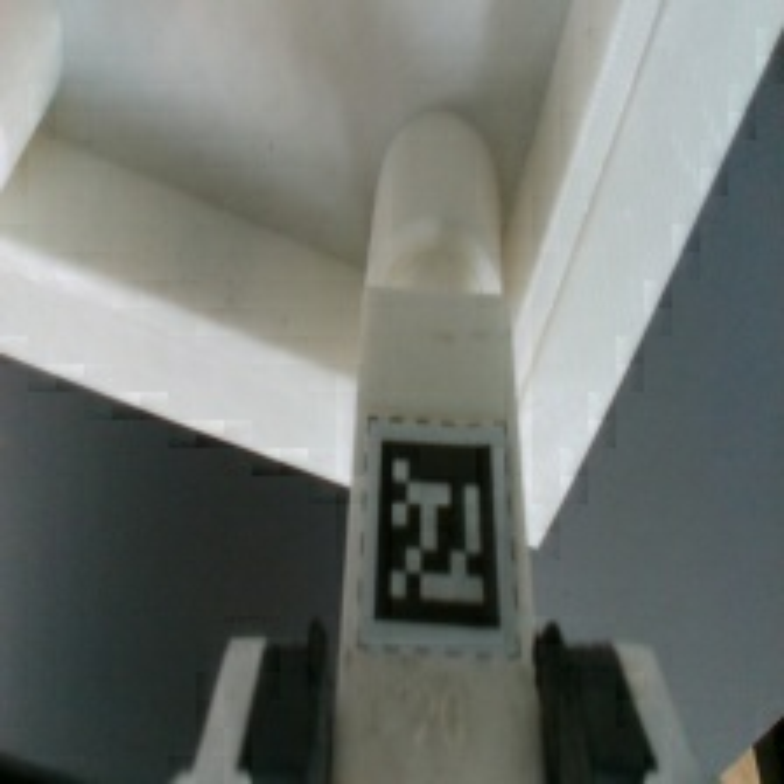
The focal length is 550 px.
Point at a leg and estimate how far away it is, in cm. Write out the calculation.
Location: (439, 351)
Edges: (355, 449), (516, 449)
Apparent span = 516 - 355 = 161 px
True span: about 2.4 cm
Depth = focal length * true span / apparent span = 550 * 2.4 / 161 = 8.2 cm
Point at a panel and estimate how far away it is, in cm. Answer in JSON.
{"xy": [141, 316], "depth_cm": 14.1}
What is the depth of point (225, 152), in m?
0.147
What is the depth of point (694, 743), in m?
0.265
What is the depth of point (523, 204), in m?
0.138
